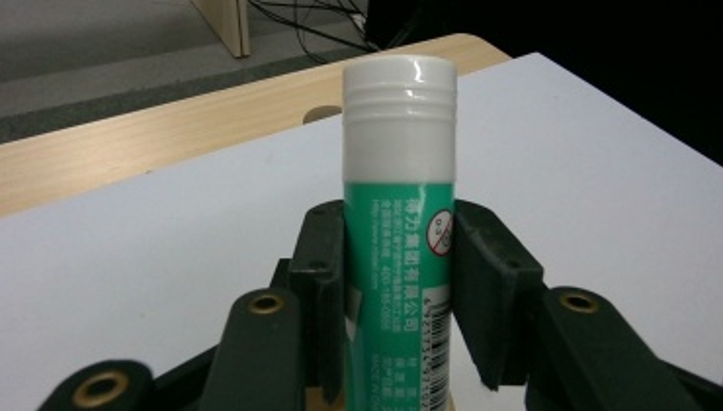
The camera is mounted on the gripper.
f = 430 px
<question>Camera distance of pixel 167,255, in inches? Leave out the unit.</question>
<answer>9.3</answer>
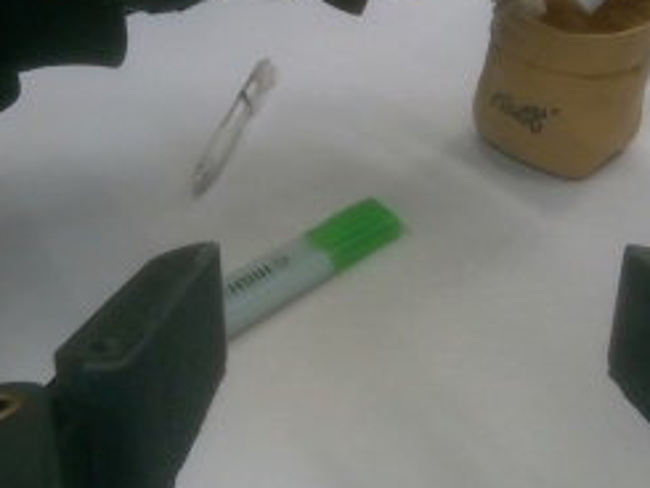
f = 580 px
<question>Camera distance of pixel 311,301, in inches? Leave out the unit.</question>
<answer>9.8</answer>
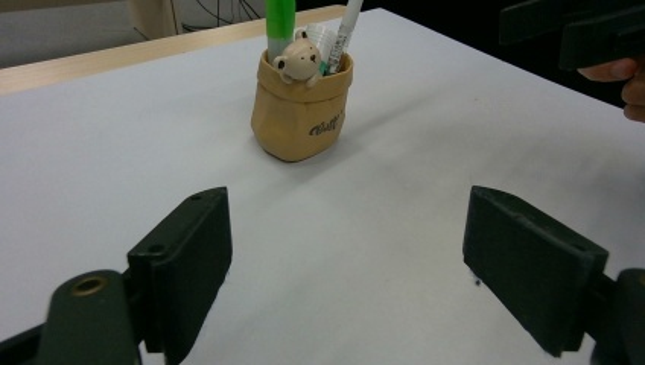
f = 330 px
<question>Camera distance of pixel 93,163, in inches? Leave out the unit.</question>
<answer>10.2</answer>
